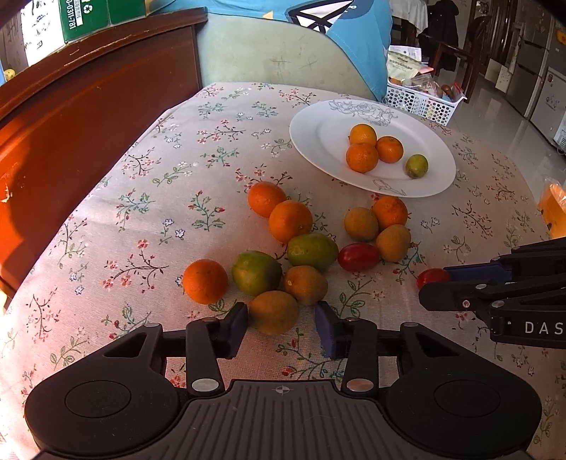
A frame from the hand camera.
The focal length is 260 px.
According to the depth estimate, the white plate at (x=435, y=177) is 24.6 centimeters from the camera.
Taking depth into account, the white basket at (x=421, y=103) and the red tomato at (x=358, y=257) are 122.5 centimeters apart.
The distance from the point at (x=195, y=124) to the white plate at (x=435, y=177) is 30.4 centimeters.
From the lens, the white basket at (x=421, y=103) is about 100.1 centimeters away.
